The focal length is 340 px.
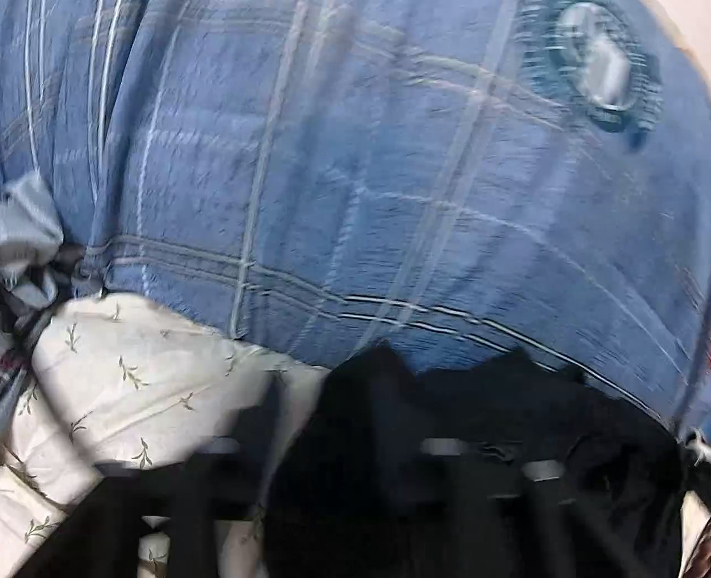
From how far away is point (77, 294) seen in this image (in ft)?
0.596

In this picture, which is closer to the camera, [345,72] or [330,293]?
[345,72]

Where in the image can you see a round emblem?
[591, 58]

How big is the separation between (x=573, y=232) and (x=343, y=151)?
16.3cm

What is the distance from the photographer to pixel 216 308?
207 millimetres

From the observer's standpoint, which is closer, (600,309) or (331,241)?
(331,241)

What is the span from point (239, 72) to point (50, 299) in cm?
18.5

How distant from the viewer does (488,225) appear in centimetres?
19.3

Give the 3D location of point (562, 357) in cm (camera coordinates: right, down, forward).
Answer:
(17.7, 5.7, 25.0)

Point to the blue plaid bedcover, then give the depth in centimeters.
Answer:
(336,142), 16.6 centimeters

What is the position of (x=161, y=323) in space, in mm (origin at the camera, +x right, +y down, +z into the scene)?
(-136, 24, 213)

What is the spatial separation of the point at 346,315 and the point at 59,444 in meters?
0.208

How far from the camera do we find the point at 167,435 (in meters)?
0.176

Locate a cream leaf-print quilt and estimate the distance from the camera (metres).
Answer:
(129, 365), 0.190 metres

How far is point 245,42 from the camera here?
0.136m

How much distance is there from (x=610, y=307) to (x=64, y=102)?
0.422 metres

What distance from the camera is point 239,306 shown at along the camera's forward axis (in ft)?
0.682

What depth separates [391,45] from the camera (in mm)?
145

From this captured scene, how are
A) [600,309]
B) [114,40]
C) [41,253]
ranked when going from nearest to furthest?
[114,40] → [41,253] → [600,309]

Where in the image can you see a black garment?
(391,393)

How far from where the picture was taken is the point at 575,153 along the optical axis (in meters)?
0.176
